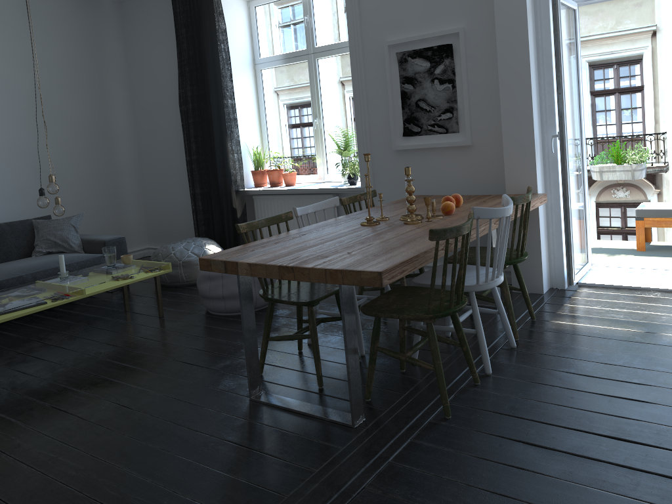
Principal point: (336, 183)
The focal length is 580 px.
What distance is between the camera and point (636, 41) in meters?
11.0

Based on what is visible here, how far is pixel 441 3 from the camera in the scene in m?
4.44

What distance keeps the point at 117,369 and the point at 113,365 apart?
8 cm

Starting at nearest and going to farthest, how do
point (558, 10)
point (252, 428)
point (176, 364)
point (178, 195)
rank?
point (252, 428) < point (176, 364) < point (558, 10) < point (178, 195)

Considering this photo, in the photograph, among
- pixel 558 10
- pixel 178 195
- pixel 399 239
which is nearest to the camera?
pixel 399 239

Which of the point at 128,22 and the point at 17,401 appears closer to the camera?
the point at 17,401

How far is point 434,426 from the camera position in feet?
7.88

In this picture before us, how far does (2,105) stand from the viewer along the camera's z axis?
560 centimetres

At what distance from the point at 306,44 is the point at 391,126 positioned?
1582 millimetres

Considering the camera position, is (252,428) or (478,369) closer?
(252,428)

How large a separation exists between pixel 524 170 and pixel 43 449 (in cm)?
324

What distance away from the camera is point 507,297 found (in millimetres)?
3287

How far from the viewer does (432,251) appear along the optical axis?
2516mm

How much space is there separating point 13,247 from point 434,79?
13.1 ft

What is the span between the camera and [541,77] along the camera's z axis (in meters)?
4.06

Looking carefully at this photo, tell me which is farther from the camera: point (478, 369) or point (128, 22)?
point (128, 22)

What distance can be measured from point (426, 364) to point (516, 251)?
1258 millimetres

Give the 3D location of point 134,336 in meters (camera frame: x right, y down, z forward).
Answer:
(-1.37, 1.04, 3.92)

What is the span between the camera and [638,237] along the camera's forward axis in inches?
198

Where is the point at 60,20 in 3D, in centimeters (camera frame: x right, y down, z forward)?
(-291, -172, 610)

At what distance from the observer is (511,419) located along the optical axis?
2.41 m

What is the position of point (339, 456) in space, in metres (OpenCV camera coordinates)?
(0.01, 1.06, 2.24)

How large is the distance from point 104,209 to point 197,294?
2217 millimetres
